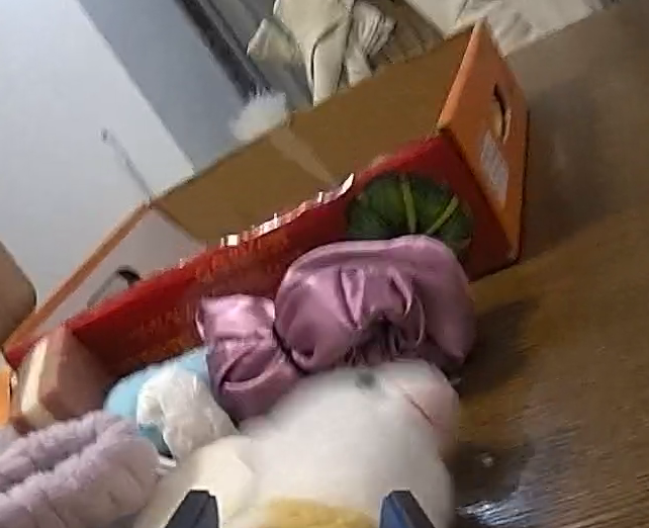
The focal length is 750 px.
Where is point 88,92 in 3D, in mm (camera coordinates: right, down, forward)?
(-974, -727, 2980)

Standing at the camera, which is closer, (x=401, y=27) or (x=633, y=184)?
(x=633, y=184)

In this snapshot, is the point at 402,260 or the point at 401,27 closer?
the point at 402,260

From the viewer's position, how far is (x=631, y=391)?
222 millimetres

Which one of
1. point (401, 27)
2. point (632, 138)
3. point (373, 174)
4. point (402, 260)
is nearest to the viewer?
point (402, 260)

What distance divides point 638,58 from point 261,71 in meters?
3.809

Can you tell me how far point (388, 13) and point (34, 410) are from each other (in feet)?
3.379

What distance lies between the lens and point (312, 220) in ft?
1.132

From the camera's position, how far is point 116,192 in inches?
125.30

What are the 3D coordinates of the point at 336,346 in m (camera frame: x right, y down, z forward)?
(0.004, 0.030, 0.277)

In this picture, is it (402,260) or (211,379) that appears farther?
(211,379)

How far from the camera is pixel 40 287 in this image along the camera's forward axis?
3.505 metres

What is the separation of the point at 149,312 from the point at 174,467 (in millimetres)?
148

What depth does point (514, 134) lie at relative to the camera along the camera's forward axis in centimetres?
42.7

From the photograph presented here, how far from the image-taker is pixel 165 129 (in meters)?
3.003

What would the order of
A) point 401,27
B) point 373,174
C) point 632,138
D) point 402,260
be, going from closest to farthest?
point 402,260, point 373,174, point 632,138, point 401,27

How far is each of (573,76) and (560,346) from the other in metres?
0.324

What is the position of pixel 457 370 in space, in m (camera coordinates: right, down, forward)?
(0.052, 0.041, 0.289)

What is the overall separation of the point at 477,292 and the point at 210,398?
0.127 metres

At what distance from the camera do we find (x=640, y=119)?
0.391 m

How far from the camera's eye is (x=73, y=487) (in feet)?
0.810

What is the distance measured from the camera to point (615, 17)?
0.597 meters

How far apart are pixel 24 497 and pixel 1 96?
10.534 feet
